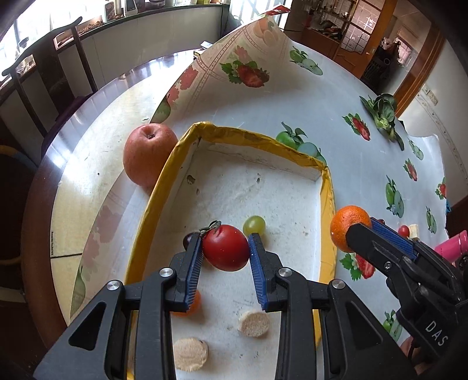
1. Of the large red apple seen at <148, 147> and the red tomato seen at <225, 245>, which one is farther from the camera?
the large red apple
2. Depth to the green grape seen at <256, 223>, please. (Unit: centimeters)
approximately 18.4 cm
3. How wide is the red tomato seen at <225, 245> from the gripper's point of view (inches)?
approximately 1.1 in
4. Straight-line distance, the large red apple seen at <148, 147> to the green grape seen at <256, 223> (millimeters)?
approximately 134 mm
